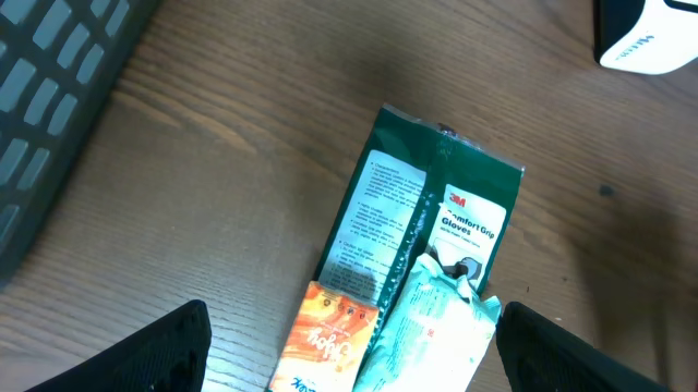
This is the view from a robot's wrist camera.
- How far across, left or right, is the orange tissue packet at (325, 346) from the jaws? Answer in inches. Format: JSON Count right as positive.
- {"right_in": -0.6}
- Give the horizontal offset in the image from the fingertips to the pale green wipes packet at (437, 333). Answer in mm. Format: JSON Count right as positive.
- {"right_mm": 61}
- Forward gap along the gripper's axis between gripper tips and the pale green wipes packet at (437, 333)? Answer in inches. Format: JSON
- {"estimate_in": 4.3}
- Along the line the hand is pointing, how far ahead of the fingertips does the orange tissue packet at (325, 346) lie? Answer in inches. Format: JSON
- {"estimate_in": 3.7}
